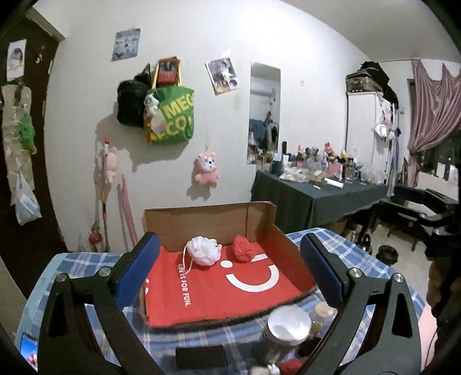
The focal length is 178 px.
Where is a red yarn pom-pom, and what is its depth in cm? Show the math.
Location: (244, 249)
Edges: (236, 257), (248, 241)
Size in pixels = √((248 − 236)² + (257 − 241)²) = 20 px
Real size ≈ 5.3 cm
Distance from the camera = focal length × real size ÷ size in pixels = 178 × 5.3 ÷ 20 = 47.2 cm
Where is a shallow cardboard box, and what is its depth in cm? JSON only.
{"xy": [260, 215], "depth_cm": 51.7}
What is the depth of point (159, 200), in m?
1.28
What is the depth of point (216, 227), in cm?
48.4
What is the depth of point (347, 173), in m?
1.28
